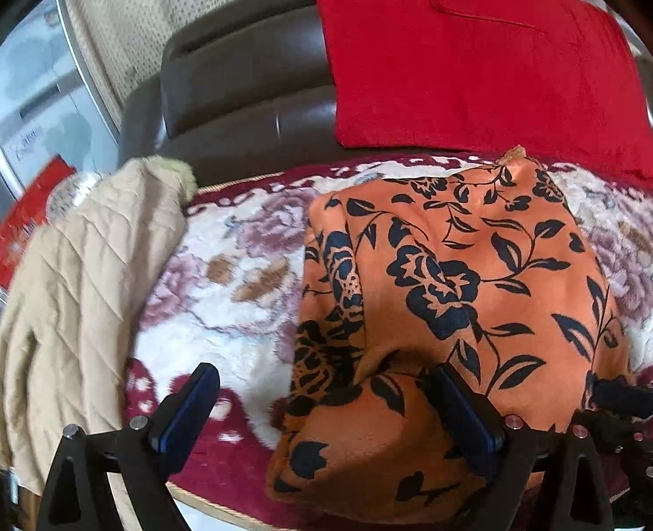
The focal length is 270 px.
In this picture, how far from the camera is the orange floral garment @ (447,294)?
12.4 centimeters.
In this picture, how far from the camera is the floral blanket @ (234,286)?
26.1 centimeters.
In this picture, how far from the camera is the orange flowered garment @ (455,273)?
15.0 centimeters.
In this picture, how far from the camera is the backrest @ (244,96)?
46.7 centimeters.
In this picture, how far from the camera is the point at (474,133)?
36.4 centimeters.
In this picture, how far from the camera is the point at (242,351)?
20.5 centimeters.
